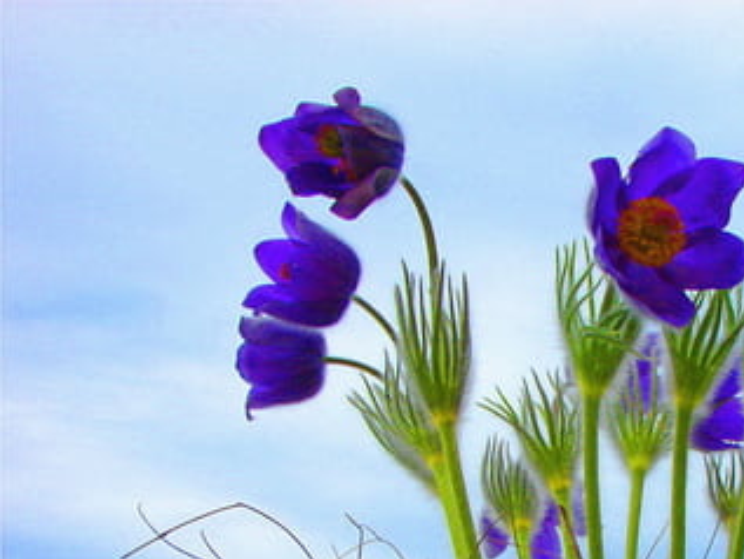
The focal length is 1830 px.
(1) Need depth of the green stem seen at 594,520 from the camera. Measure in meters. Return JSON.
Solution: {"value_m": 0.523}
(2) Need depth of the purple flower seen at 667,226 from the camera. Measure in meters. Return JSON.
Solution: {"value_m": 0.491}
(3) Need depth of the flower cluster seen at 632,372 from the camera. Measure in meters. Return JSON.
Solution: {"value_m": 0.555}
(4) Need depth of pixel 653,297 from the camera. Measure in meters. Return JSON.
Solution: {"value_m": 0.483}
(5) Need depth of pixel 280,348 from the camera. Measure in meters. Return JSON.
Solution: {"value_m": 0.521}
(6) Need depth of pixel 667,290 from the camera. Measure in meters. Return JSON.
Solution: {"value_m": 0.485}
